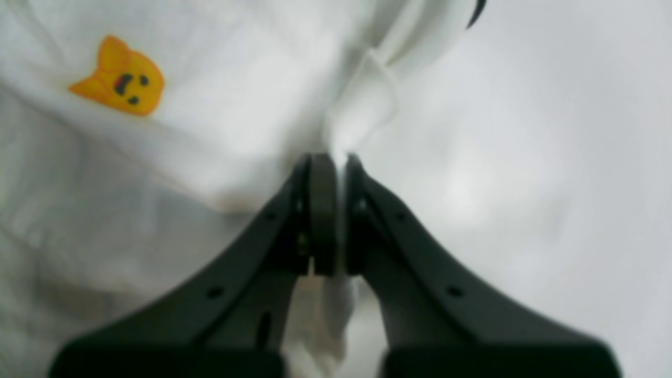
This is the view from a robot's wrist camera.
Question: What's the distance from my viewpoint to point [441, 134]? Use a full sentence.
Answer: The z-distance from the camera to point [441, 134] is 0.172m.

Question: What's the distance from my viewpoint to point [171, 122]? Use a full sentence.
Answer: The z-distance from the camera to point [171, 122] is 0.149m.

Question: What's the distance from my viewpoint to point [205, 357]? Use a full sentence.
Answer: The z-distance from the camera to point [205, 357] is 0.038m.

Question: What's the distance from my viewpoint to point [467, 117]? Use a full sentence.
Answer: The z-distance from the camera to point [467, 117] is 0.174m.

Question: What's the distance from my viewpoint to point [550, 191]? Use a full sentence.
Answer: The z-distance from the camera to point [550, 191] is 0.180m.

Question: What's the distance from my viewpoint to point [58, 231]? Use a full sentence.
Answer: The z-distance from the camera to point [58, 231] is 0.143m.

